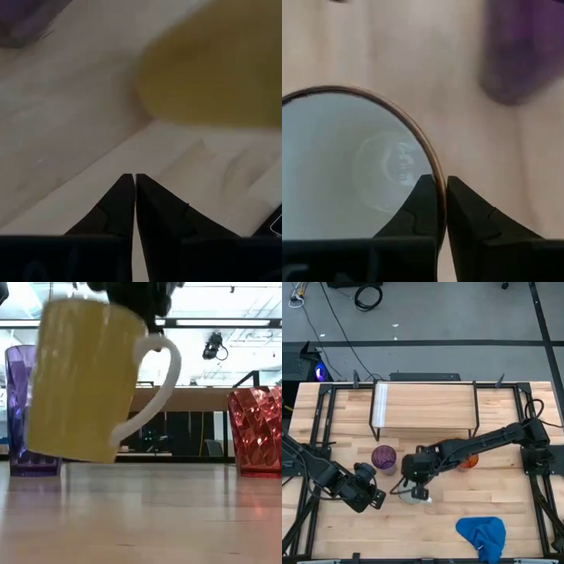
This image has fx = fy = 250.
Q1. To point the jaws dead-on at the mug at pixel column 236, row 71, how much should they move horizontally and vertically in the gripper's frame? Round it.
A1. 0.05 meters to the right; 0.05 meters up

